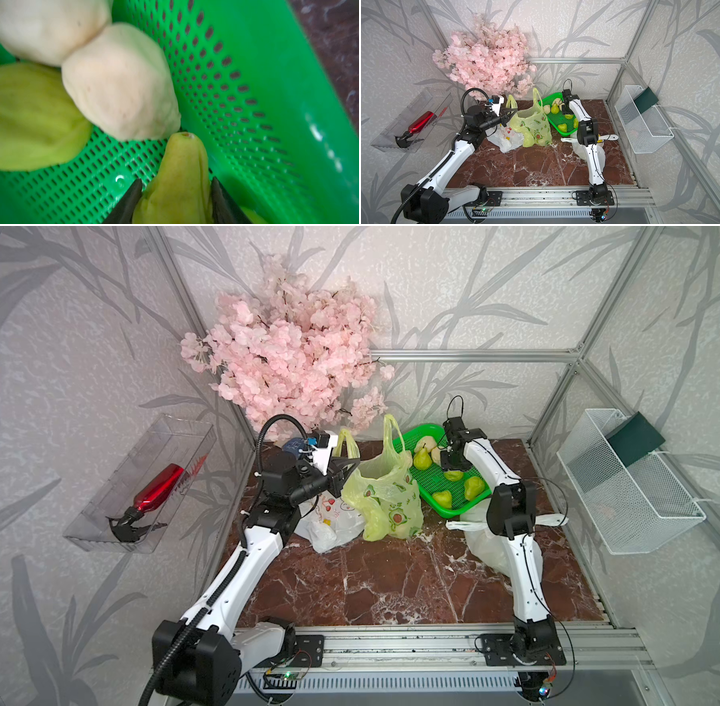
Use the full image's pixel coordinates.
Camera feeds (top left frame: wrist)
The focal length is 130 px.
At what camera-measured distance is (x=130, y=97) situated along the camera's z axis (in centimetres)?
6.5

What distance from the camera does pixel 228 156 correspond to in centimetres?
12.4

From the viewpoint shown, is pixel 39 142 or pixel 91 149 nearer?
pixel 39 142

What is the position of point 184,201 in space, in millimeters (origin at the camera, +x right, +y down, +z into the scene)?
(5, 47, 71)

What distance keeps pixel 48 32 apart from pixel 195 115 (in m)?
0.11

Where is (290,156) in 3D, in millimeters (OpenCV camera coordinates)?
(59, 21, 65)

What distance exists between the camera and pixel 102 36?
7.0 centimetres

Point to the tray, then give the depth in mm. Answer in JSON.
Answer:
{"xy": [252, 68], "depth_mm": 54}

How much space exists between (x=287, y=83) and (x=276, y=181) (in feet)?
0.24

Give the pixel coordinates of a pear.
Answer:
(179,161)

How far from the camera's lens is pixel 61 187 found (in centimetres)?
12.7

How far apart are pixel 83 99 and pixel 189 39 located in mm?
68

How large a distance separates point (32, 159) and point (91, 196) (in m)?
0.07

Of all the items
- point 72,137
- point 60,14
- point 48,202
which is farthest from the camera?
point 48,202

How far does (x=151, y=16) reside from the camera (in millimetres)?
88

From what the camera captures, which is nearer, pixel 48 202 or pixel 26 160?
pixel 26 160

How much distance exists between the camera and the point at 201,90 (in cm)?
9.3

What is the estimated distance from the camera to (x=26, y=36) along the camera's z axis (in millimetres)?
65

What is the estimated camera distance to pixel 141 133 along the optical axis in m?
0.08

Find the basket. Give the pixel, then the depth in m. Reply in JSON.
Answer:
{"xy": [271, 58], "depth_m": 0.048}
